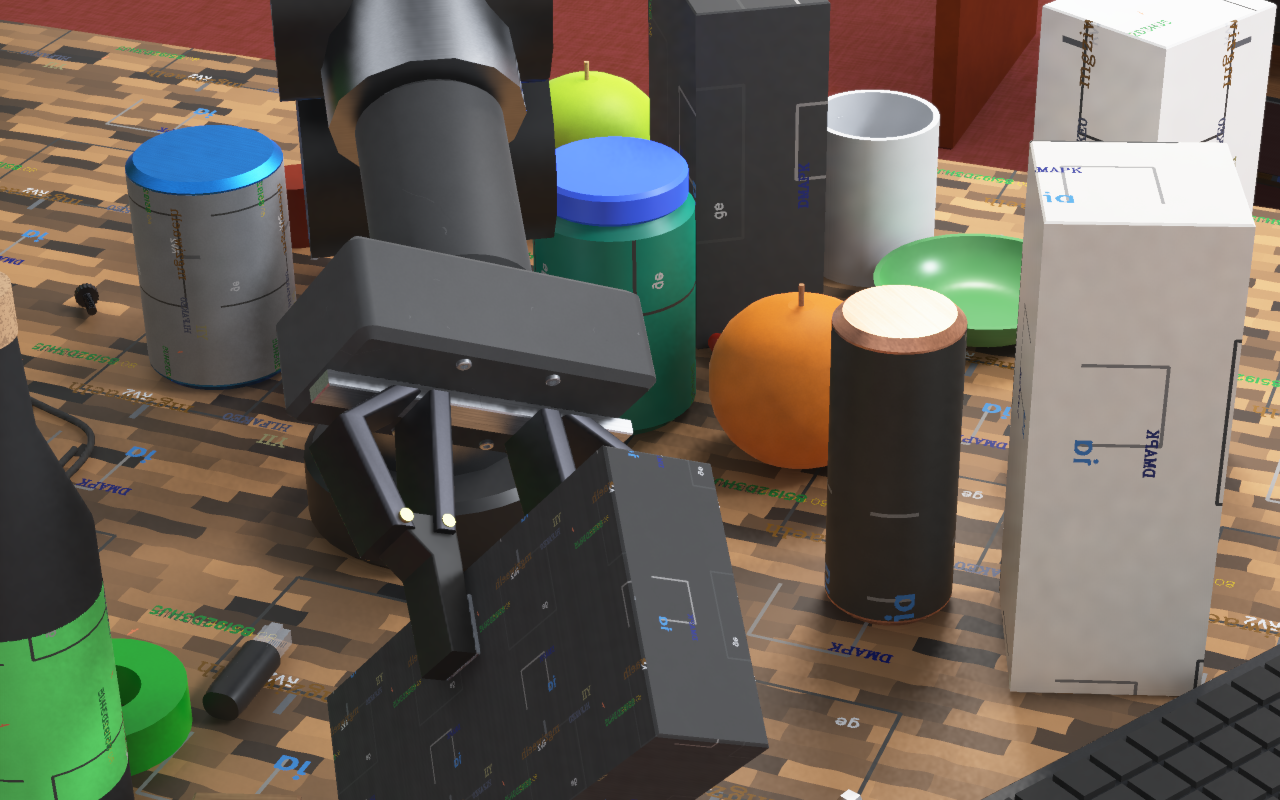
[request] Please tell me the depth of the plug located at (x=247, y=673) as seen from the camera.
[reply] about 98.2 centimeters
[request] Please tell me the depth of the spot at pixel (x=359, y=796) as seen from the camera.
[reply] about 81.7 centimeters
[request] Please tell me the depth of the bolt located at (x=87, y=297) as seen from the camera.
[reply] about 127.4 centimeters
